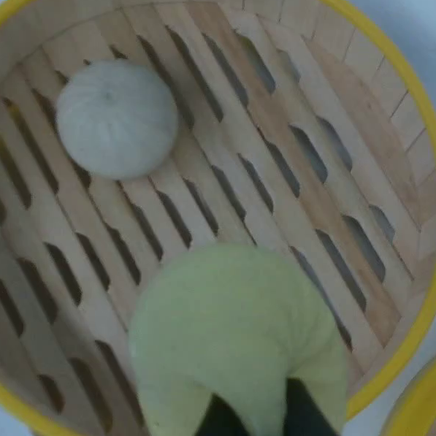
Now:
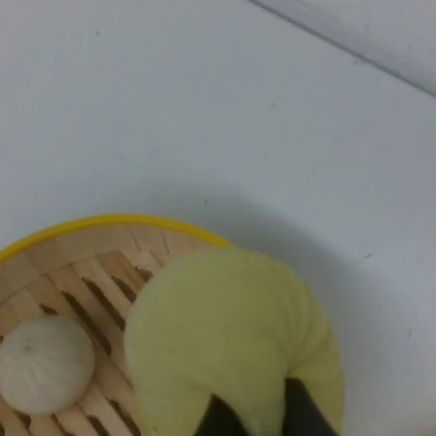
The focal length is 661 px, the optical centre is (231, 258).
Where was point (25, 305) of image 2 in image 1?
[91, 41]
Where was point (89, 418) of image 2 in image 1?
[160, 195]
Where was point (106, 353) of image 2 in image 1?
[188, 126]
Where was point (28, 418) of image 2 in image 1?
[88, 178]
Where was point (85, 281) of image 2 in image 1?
[168, 30]
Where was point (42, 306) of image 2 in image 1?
[112, 48]
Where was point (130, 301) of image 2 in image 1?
[222, 72]
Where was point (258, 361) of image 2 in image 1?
moved
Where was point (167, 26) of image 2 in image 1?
out of view
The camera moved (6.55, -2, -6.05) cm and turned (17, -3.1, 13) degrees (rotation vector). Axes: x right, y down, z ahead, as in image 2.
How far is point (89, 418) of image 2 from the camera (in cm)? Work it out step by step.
In image 1: (160, 195)
Lens distortion: small
Corrected for the turn = (160, 195) rotated by (-17, 3.1, -13) degrees = (205, 405)
Shift in x = 205 - 89 = 116 px
Pixels from centre = 205 - 231 = -26 px
Depth = (focal length * move right - pixels from centre * move ahead) / shift = (661 * 6.55 - (-26) * (-6.05)) / 116 = (4329.55 - 157.3) / 116 = 4172.25 / 116 = 36.0 cm
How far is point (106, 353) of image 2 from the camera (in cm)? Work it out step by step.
In image 1: (188, 126)
Lens distortion: small
Corrected for the turn = (188, 126) rotated by (-17, 3.1, -13) degrees = (218, 331)
Shift in x = 218 - 106 = 112 px
Pixels from centre = 218 - 231 = -13 px
Depth = (focal length * move right - pixels from centre * move ahead) / shift = (661 * 6.55 - (-13) * (-6.05)) / 112 = (4329.55 - 78.65) / 112 = 4250.9 / 112 = 38.0 cm
